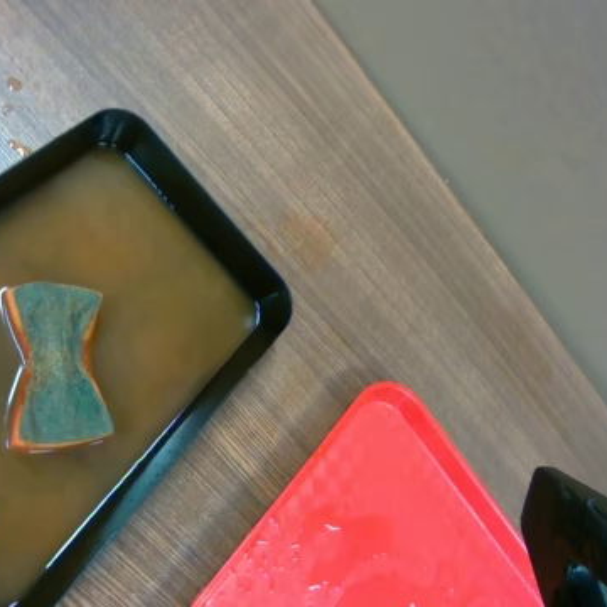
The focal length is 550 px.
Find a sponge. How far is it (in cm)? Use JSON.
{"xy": [58, 365], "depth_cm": 30.3}
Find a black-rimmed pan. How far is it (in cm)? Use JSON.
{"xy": [268, 304], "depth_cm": 39.6}
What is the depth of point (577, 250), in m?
0.539
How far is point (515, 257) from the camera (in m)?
0.588
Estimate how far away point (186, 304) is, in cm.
38.2
